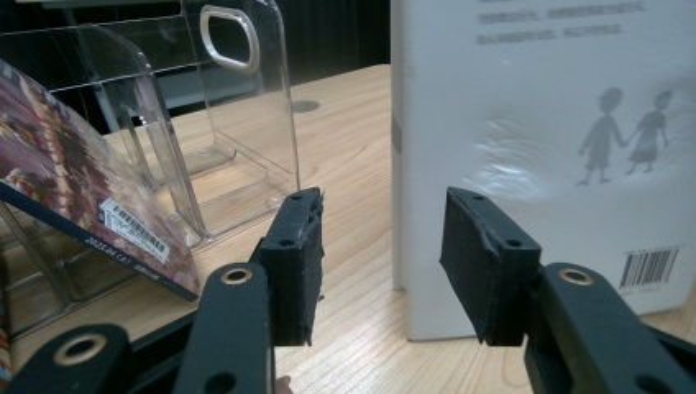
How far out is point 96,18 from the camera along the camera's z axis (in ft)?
4.605

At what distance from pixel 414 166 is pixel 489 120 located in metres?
0.036

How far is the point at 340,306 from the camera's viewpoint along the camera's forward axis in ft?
0.650

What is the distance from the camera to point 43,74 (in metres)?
0.254

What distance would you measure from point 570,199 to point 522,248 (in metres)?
0.114

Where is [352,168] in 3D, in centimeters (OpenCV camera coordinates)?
(0.3, -2.7, 32.9)

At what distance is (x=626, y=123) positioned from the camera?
0.146 meters

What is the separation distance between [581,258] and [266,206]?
208 millimetres

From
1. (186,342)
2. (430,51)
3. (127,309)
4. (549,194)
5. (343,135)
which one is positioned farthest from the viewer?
(343,135)

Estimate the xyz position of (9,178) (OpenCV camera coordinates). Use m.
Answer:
(-0.120, -0.007, 0.125)

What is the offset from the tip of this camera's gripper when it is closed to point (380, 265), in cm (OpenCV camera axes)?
(1.0, 3.5, 11.1)

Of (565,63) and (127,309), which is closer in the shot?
(565,63)

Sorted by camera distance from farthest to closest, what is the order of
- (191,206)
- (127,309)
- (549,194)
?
1. (191,206)
2. (127,309)
3. (549,194)

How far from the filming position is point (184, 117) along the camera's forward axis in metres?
0.453

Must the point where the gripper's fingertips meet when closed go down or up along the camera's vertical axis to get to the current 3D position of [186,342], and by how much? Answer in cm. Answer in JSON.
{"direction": "down", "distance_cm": 2.0}

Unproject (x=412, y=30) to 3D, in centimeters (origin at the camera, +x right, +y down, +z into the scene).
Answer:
(2.4, -6.2, 13.1)

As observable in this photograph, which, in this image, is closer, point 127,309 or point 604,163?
point 604,163

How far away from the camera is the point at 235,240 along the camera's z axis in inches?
9.71

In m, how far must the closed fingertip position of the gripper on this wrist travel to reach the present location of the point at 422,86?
0.060

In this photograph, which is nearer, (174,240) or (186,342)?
(186,342)

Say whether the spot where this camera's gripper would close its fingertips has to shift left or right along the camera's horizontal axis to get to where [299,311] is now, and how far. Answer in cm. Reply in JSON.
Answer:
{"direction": "left", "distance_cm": 2.0}

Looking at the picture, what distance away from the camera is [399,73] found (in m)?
0.141

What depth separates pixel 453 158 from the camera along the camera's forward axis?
0.145 m

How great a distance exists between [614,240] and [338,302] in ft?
0.462

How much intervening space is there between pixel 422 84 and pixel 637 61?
0.274 feet

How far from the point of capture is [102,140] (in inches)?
10.70

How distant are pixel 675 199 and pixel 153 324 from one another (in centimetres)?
26.4
